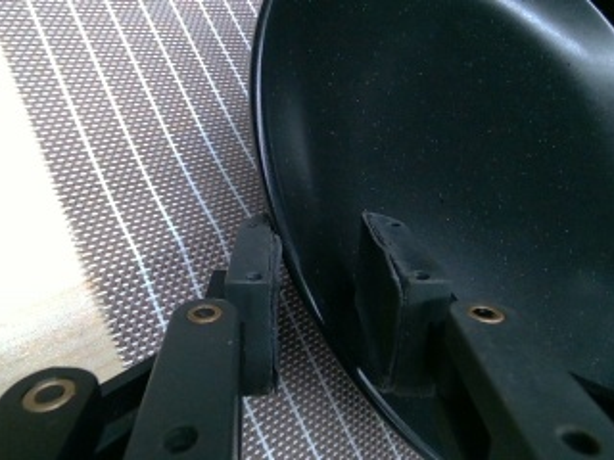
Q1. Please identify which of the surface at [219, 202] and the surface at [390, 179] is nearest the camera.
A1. surface at [219, 202]

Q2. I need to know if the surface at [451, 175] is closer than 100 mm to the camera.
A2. no

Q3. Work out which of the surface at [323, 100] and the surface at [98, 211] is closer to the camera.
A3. surface at [98, 211]

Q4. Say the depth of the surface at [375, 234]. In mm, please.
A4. 97

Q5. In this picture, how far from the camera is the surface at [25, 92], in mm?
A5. 117

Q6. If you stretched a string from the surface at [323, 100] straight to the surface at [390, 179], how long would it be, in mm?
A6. 39

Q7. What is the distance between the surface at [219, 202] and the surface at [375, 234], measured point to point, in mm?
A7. 60

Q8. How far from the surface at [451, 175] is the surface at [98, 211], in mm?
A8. 134

